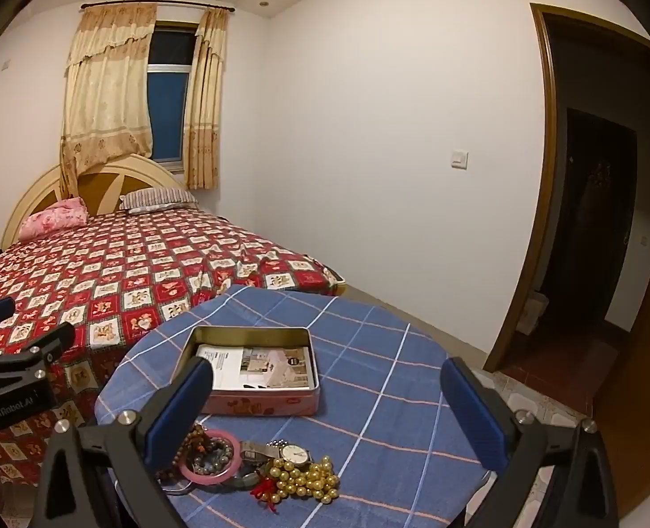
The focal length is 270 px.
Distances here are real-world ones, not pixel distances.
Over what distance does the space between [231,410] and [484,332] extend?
139.4 cm

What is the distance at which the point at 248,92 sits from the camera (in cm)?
229.2

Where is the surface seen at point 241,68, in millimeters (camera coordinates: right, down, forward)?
(-834, -1992, 2129)

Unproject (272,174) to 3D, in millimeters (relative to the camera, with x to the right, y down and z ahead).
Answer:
(-484, -836, 2407)

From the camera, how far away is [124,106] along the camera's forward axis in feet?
4.885

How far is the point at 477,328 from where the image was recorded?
129.3 cm

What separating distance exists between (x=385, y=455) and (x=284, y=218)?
7.432 ft

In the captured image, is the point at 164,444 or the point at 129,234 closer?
the point at 164,444

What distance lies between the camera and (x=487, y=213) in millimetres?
1162

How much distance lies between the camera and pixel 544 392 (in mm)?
1051

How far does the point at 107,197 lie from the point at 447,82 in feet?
8.382

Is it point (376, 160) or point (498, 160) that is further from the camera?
point (376, 160)

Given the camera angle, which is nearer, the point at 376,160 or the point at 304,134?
the point at 376,160

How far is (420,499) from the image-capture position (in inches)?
7.65

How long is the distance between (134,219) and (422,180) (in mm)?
1861

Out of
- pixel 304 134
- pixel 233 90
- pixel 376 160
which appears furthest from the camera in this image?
pixel 233 90

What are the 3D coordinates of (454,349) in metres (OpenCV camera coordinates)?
(0.765, 0.494, 1.419)

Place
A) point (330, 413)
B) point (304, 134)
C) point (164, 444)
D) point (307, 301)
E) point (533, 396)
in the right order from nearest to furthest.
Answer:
point (164, 444) → point (330, 413) → point (307, 301) → point (533, 396) → point (304, 134)

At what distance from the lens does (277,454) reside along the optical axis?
0.770 feet

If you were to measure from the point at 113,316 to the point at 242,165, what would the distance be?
2.379 metres

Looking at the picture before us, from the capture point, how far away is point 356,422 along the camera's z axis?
0.318 m

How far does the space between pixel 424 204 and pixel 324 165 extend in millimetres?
847

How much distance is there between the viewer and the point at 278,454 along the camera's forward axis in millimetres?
234
